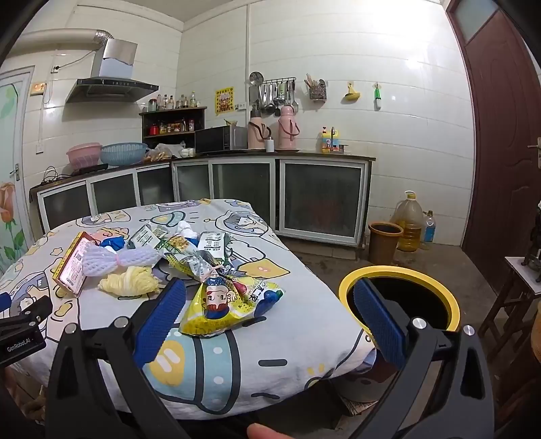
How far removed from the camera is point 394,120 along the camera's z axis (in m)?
1.467

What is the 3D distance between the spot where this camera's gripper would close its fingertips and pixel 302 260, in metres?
1.379

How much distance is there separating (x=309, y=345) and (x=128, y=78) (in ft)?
7.760

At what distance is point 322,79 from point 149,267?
1.911 meters

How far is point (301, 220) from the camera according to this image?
1.542 meters

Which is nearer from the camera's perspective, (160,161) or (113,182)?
(113,182)

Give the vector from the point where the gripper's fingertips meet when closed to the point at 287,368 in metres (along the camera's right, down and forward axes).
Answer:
(0.017, 0.124, 0.051)

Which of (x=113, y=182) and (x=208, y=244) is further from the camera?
(x=113, y=182)

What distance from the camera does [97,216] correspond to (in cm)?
65.5

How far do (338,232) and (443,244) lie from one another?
1.260 m

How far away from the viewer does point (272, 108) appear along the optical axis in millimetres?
1869

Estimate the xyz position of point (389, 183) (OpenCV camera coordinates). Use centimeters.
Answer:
(107.7, -33.1, 165.5)

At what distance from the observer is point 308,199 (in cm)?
147.3

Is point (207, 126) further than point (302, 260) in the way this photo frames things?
Yes

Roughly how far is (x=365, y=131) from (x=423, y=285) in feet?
5.345

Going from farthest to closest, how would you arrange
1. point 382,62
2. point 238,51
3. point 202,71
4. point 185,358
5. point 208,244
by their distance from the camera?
point 202,71
point 238,51
point 382,62
point 208,244
point 185,358

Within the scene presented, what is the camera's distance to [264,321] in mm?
238

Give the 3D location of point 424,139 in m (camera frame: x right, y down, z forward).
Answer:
(1.385, -0.719, 1.395)

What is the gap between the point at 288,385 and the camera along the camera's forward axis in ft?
0.561

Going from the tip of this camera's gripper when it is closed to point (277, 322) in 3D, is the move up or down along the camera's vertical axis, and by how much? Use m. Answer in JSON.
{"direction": "down", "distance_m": 0.092}

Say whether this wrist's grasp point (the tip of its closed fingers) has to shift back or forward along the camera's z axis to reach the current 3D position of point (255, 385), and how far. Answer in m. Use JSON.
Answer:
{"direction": "forward", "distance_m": 0.036}

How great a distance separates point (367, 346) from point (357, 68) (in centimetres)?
210.9

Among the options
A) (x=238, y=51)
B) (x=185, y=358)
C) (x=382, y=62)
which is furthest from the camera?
(x=238, y=51)

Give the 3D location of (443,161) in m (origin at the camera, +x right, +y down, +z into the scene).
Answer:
(1.582, -0.536, 1.365)

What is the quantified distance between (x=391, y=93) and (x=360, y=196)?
3.652ft

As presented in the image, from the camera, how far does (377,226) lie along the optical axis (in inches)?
57.36

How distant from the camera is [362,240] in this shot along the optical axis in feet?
4.463
